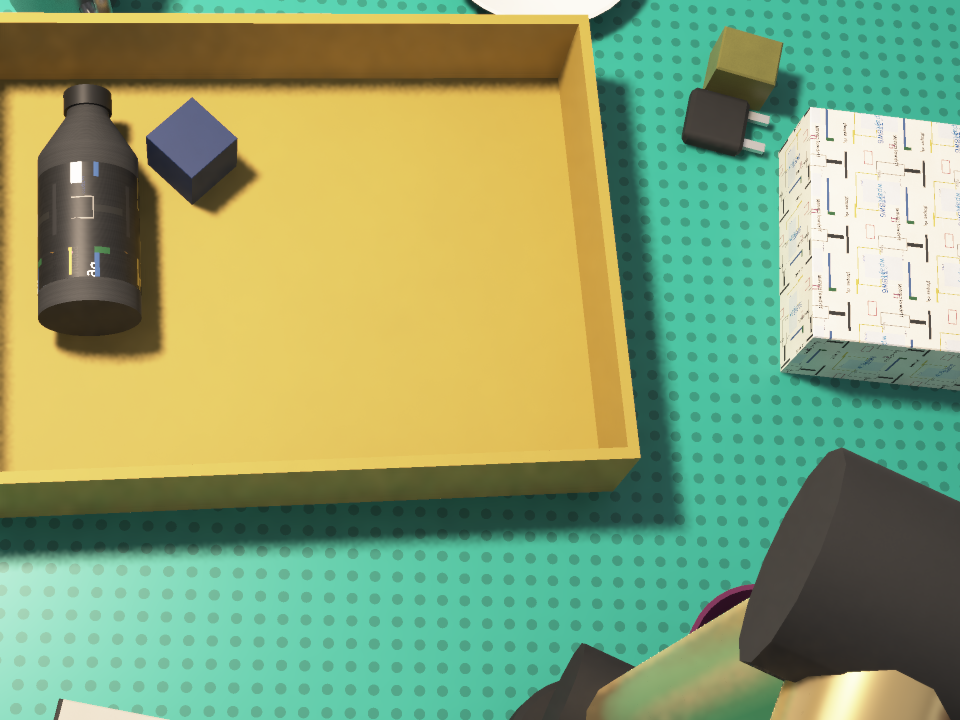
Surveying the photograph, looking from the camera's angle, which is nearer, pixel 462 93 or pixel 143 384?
pixel 143 384

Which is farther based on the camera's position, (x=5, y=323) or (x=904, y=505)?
(x=5, y=323)

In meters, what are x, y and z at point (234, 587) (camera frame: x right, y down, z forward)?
(-0.148, 0.137, 1.048)

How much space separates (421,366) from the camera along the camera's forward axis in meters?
1.11

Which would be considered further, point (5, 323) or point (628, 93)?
point (628, 93)

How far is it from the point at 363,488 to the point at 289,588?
0.08 m

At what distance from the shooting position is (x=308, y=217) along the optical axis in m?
1.13

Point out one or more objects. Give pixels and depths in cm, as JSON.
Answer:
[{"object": "plug", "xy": [720, 123], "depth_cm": 118.8}, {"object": "bottle", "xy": [88, 222], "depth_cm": 104.3}]

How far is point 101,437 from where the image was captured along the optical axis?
1.06 meters

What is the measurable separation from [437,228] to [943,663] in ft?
2.27

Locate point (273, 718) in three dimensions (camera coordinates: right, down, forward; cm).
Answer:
(-12.2, 21.1, 102.5)

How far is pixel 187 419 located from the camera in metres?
1.07

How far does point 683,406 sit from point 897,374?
0.470 ft

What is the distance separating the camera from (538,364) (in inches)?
44.17

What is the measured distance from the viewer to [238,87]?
115.6 cm

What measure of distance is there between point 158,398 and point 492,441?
0.21 metres

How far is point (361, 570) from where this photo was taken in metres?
1.06

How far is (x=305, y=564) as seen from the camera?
1059 mm
